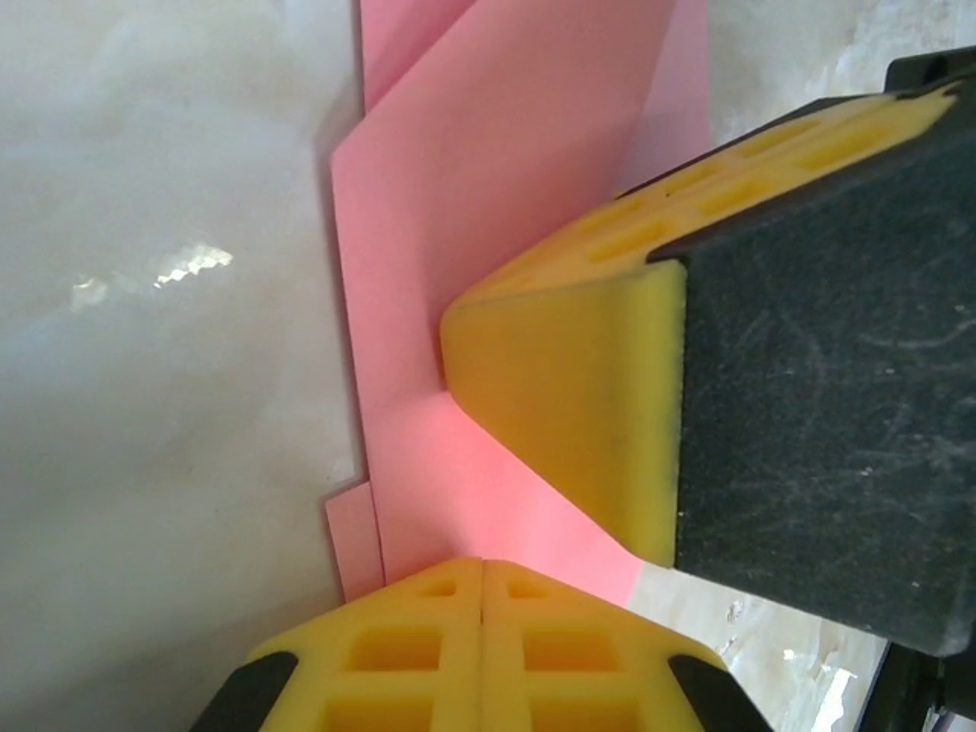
Prompt: hand lined up w/ the pink paper @ (504, 200) to within 30 mm?
Response: No

Prompt: Along the gripper's pointing direction, would the pink paper @ (504, 200) lie beyond a 10 mm advance?
Response: Yes

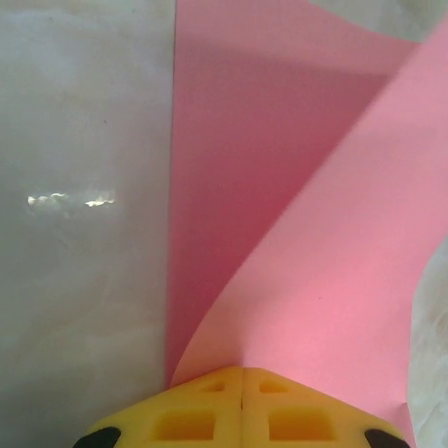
Prompt: hand lined up w/ the sheet @ (356, 260) to within 20 mm?
Response: No

